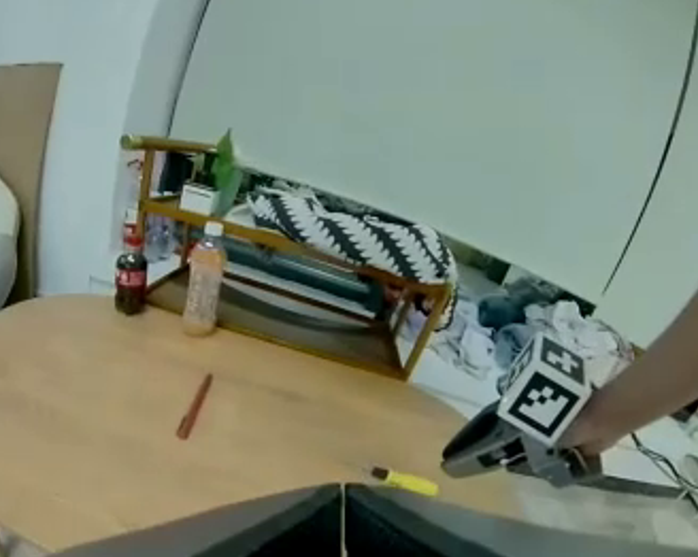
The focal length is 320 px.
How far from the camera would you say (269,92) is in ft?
3.328

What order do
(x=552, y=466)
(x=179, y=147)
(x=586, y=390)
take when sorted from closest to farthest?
(x=586, y=390) → (x=552, y=466) → (x=179, y=147)

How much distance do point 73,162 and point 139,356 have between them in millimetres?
868

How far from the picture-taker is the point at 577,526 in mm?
942

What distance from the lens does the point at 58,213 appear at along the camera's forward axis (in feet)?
3.022

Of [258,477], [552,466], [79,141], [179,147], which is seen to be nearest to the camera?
[552,466]

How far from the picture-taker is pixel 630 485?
3.852 ft

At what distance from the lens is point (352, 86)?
1.001 m

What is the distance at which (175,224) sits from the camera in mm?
1068

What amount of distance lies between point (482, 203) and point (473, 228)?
94 millimetres

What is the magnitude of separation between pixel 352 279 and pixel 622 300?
1.185 metres

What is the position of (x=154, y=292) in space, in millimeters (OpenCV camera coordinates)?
(-477, 23, 721)

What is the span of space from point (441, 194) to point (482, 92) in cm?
37.5

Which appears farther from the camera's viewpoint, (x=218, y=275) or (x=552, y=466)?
(x=218, y=275)

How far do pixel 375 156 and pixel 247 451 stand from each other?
96.1 cm

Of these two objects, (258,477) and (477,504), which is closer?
(258,477)

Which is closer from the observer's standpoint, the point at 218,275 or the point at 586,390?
the point at 586,390

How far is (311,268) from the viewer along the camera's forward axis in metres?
1.307

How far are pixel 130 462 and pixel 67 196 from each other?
1067mm

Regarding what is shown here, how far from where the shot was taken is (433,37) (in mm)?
945

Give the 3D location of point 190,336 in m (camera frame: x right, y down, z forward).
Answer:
(-0.313, 0.109, 0.586)

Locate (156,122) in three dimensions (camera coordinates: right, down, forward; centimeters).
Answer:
(-64.8, -55.3, 97.7)

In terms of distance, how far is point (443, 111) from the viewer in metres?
1.010
